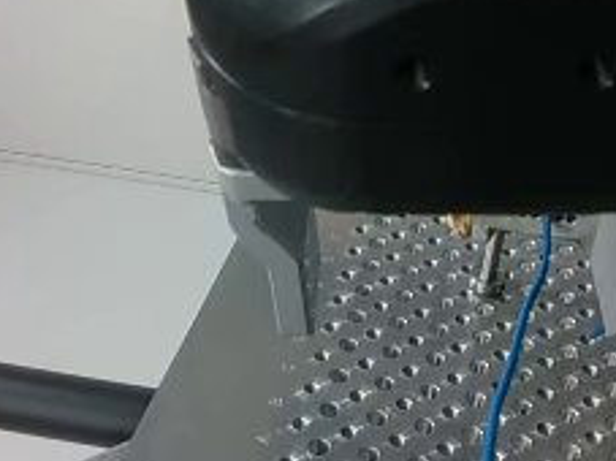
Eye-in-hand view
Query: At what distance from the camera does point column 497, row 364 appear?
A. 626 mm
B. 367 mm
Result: B.
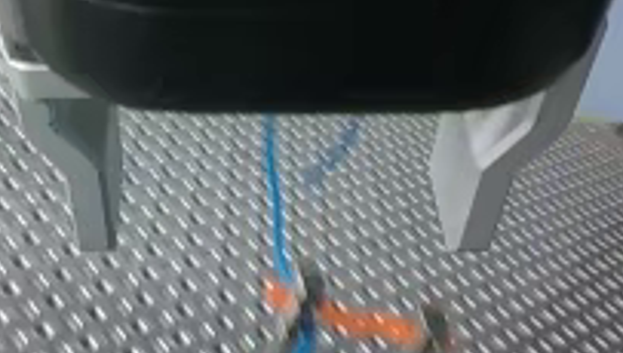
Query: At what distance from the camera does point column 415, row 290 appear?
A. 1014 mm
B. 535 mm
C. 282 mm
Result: B.
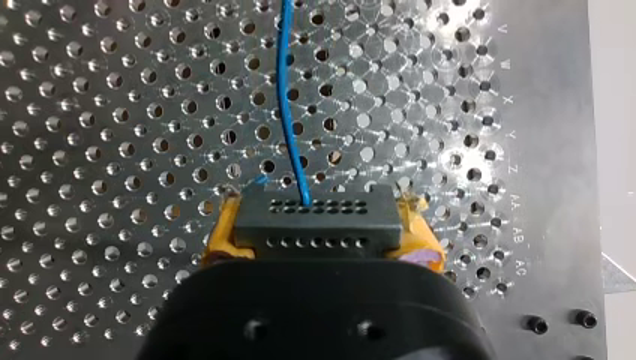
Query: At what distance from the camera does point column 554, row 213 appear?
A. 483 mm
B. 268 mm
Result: B.
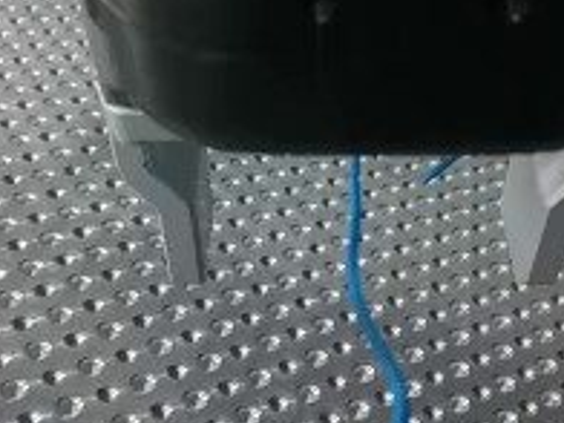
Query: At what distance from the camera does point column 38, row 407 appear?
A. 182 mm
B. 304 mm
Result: B.
